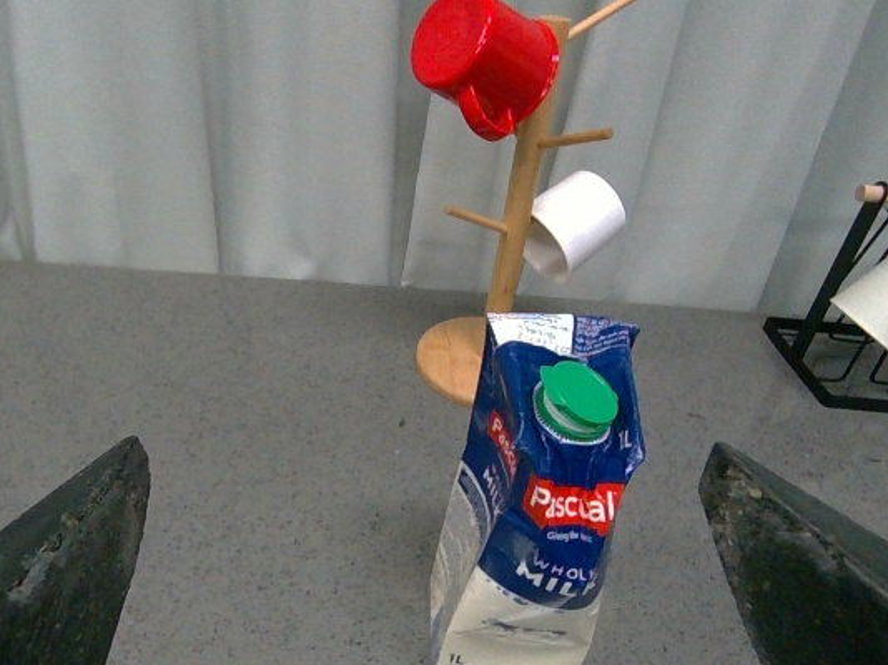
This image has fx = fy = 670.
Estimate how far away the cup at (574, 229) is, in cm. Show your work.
Real size ≈ 6.2 cm
Endpoints: (542, 195), (595, 252)
Apparent size = √((595 − 542)² + (252 − 195)²) = 78 px
Distance = focal length × real size / apparent size = 670 × 6.2 / 78 = 53.3 cm
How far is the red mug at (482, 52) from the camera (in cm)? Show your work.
Real size ≈ 9.2 cm
Endpoints: (430, 5), (539, 103)
Apparent size = √((539 − 430)² + (103 − 5)²) = 147 px
Distance = focal length × real size / apparent size = 670 × 9.2 / 147 = 41.9 cm
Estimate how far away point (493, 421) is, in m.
0.299
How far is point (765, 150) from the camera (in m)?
0.613
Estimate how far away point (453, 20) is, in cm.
40.4
